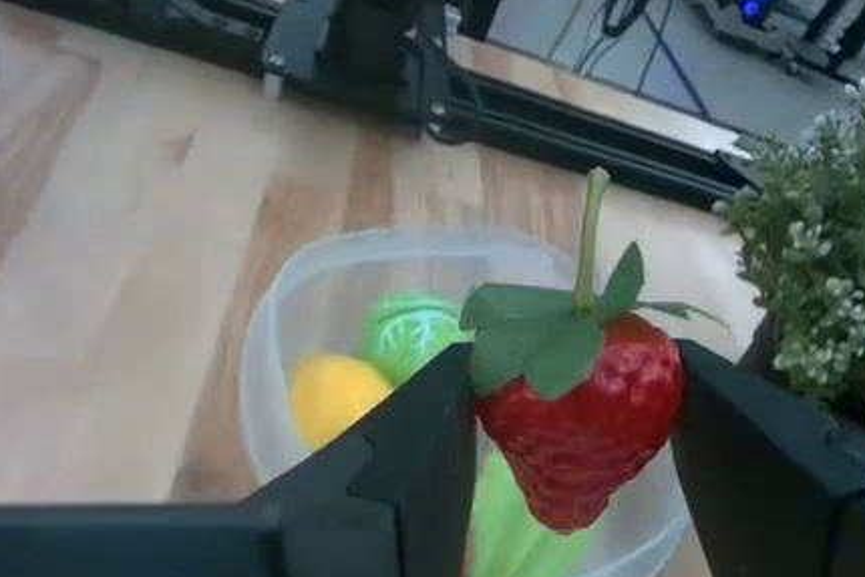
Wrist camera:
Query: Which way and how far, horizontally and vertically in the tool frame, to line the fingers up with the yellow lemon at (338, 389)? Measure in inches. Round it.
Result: 3 inches to the left, then 3 inches down.
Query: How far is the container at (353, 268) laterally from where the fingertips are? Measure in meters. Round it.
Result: 0.08 meters to the left.
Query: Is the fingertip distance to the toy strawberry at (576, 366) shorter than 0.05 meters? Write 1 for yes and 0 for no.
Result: 1
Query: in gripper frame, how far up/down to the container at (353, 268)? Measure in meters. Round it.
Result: 0.05 meters down.
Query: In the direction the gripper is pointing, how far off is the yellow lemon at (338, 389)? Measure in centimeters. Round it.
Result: 10 centimeters.
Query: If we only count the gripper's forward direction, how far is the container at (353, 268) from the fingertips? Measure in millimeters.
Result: 166 millimeters.
